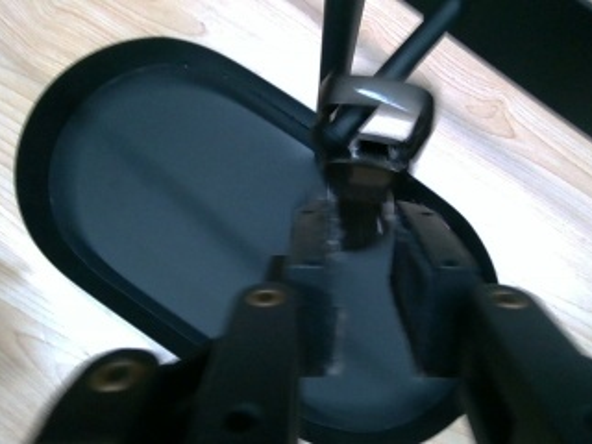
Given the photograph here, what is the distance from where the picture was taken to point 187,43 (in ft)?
0.798

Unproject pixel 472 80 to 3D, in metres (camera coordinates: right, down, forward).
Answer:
(0.121, -0.097, 0.266)

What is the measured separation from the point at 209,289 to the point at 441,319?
0.637 ft

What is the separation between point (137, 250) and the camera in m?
0.254

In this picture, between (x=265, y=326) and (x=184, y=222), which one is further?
(x=184, y=222)

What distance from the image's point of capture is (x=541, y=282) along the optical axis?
0.247 meters

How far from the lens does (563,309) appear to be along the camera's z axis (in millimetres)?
244

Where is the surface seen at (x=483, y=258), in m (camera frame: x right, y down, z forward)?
(0.108, 0.021, 0.223)

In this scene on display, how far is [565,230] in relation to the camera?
0.824 ft

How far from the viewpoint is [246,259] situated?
251 mm

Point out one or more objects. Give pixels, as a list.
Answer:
- stand [341,28]

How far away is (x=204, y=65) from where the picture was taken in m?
0.261

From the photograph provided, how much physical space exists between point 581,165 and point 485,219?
0.079m

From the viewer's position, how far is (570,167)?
257 mm

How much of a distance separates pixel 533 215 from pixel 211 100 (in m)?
0.223

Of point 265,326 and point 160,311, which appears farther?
point 160,311

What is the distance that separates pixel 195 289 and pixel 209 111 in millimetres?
112
